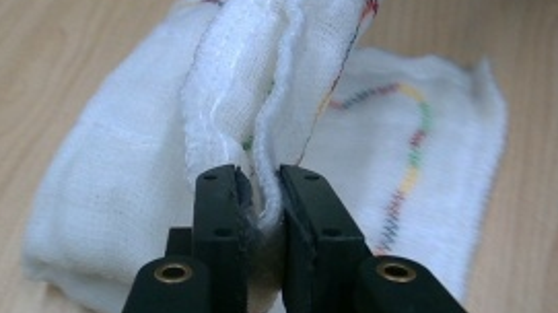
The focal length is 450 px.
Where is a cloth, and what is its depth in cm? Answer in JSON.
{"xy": [227, 93], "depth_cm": 10.5}
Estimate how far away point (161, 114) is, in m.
0.13
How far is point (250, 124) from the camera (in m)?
0.11
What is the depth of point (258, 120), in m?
0.11
